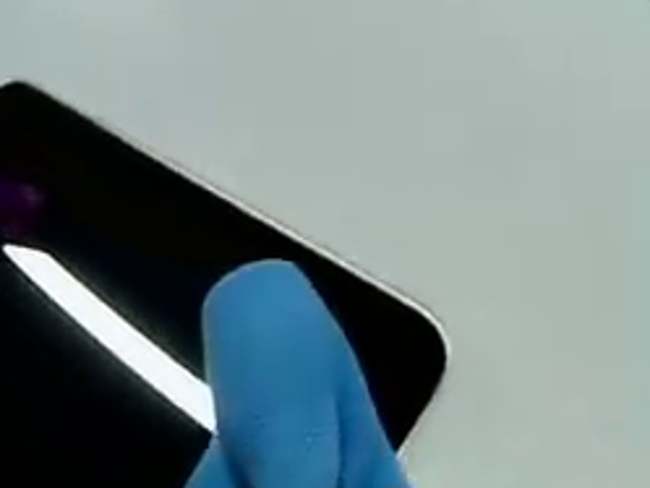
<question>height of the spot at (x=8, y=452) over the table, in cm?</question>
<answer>It's 0.0 cm up.</answer>
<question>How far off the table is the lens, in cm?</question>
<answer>It's 14.6 cm up.</answer>
